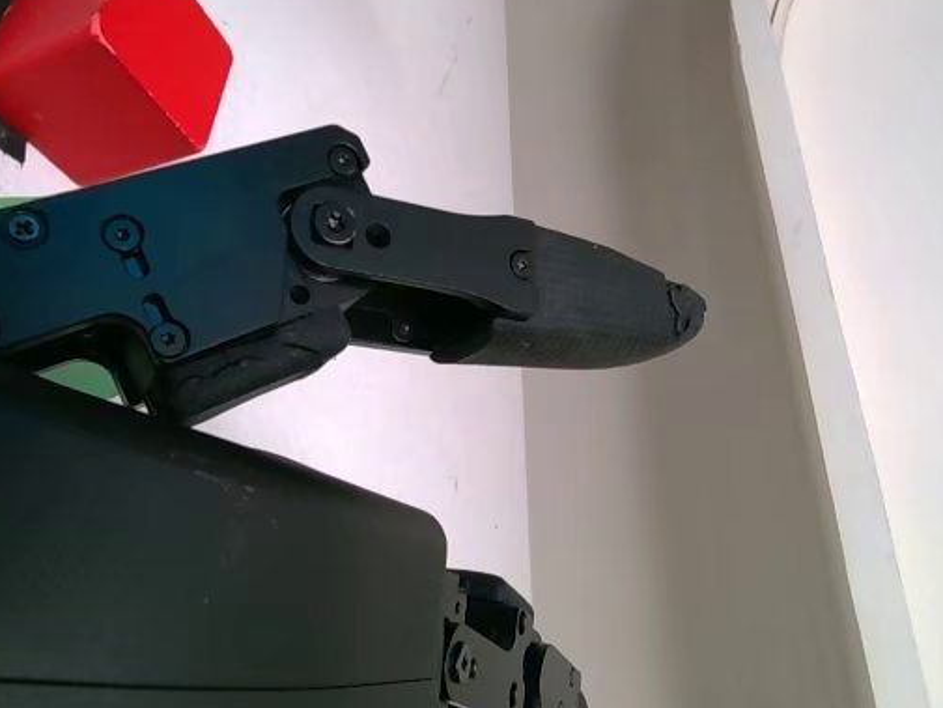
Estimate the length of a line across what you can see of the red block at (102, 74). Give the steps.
Physical span ≈ 6.6 cm
Edge pixels: (19, 134), (199, 6)
Span in pixels = √((199 − 19)² + (134 − 6)²) = 221 px
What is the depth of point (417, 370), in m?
0.481
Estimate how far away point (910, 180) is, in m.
0.799
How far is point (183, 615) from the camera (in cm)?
6.6
